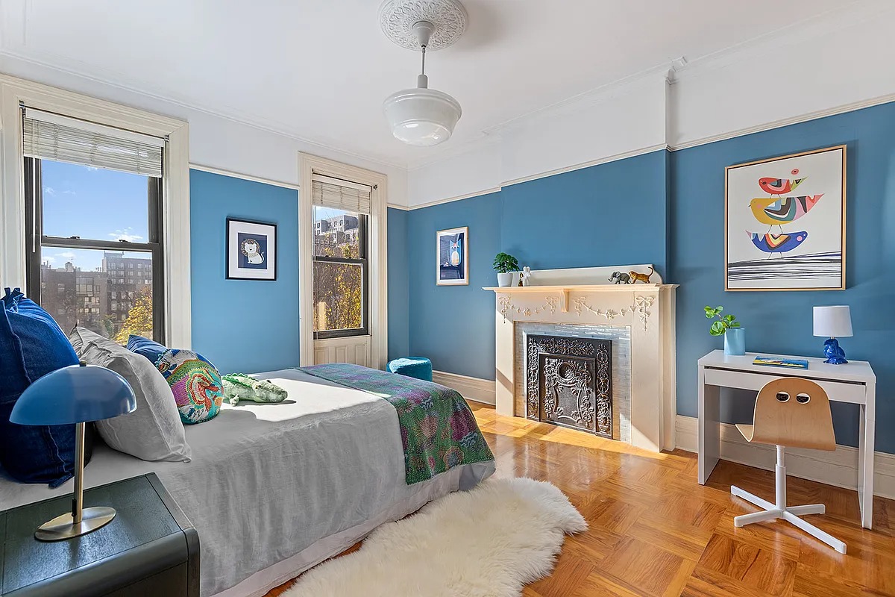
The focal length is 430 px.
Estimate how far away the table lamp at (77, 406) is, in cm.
93.4
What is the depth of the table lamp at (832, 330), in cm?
235.7
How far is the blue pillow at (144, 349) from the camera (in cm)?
209.4
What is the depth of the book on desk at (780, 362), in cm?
252.5
